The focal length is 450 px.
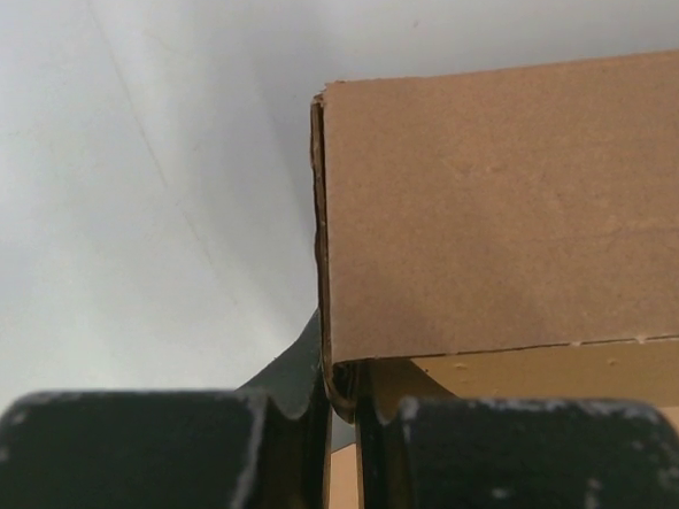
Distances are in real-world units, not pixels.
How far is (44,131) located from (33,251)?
63mm

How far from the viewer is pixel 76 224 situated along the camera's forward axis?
23.9 cm

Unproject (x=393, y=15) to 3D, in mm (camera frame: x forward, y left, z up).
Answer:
(238, -29, 129)

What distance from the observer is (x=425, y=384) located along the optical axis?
8.2 centimetres

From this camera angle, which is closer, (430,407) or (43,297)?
(430,407)

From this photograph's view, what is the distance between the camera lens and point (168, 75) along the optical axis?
23.3 cm

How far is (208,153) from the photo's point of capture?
24.0cm

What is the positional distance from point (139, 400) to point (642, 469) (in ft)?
0.121

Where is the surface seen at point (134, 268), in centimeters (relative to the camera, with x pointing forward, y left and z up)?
(24.4, 11.2, -0.7)

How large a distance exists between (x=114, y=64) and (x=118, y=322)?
13.6cm

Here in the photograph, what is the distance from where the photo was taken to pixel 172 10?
22.9 centimetres

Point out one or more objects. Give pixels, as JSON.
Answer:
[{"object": "paper box", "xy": [506, 213]}]

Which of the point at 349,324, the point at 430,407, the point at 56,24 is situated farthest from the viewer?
the point at 56,24

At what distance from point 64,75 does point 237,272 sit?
13.3 cm

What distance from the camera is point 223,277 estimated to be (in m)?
0.249

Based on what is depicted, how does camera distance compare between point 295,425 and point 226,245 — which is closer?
point 295,425

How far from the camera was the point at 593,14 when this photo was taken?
0.246m

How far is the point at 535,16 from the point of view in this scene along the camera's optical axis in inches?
9.59
